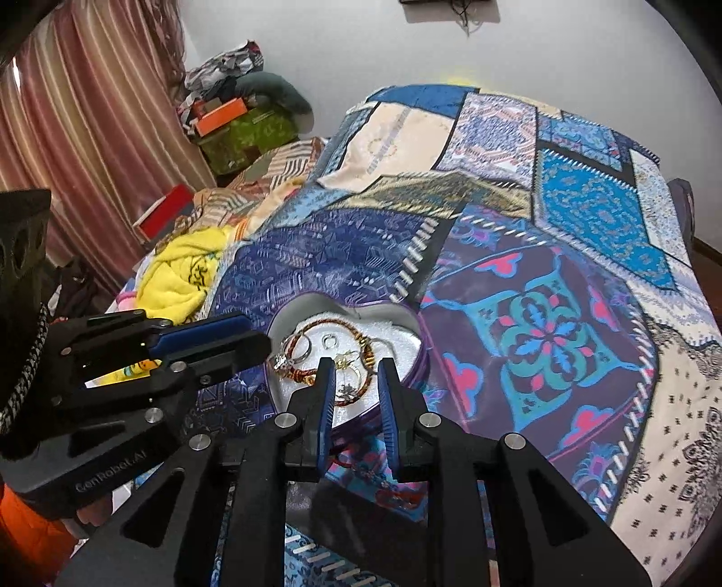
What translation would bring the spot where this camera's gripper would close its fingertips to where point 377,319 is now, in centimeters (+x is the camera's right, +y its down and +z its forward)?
(1.5, -2.3, 4.3)

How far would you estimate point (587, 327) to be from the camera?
0.463ft

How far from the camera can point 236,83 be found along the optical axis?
1060mm

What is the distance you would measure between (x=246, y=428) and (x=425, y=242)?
19.2cm

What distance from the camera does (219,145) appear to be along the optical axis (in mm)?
1290

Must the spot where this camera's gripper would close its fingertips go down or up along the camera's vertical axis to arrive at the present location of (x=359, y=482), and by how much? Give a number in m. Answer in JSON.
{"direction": "down", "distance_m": 0.071}

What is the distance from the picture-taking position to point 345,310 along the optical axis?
18.1 centimetres

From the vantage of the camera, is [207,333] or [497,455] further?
[207,333]

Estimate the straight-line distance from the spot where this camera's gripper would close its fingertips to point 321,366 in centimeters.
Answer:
2.5

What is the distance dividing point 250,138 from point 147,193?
0.76 m

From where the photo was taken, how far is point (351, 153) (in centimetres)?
44.6

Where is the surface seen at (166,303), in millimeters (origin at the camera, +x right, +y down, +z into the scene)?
(-319, 9, 403)

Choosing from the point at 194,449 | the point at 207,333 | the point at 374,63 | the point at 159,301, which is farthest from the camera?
the point at 374,63

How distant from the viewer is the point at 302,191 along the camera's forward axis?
0.38 m

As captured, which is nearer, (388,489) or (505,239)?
(388,489)

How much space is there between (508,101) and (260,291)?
25.25 inches

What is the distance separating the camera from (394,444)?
7.2 centimetres

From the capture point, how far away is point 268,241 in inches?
11.05

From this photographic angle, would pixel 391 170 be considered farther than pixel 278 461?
Yes

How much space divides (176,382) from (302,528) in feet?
0.38

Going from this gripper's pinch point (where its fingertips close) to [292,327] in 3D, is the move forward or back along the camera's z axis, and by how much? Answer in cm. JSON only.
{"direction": "forward", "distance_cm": 5.9}

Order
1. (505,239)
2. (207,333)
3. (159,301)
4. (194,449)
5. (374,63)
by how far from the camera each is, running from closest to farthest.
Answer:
(194,449) < (207,333) < (505,239) < (159,301) < (374,63)

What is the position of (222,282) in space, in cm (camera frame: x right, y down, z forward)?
(-14.1, -1.8, 28.1)

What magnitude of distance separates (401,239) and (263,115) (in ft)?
5.03

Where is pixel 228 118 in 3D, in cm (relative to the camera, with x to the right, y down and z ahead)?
(-64.6, -93.9, 112.4)

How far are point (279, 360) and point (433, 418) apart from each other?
12.0cm

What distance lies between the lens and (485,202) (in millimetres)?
262
